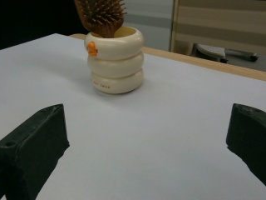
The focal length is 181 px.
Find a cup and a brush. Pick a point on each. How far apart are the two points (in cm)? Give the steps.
Cup: at (115, 60), depth ≈ 28.8 cm
Brush: at (102, 15), depth ≈ 29.6 cm
Gap in the image plane ≈ 7.9 cm
Depth gap = 29.6 − 28.8 = 0.8 cm
Total distance = √(gap in the image plane² + depth gap²) = √(7.9² + 0.8²) = 7.9 cm
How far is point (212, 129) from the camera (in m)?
0.251
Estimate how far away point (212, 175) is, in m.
0.195
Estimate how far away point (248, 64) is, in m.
1.797
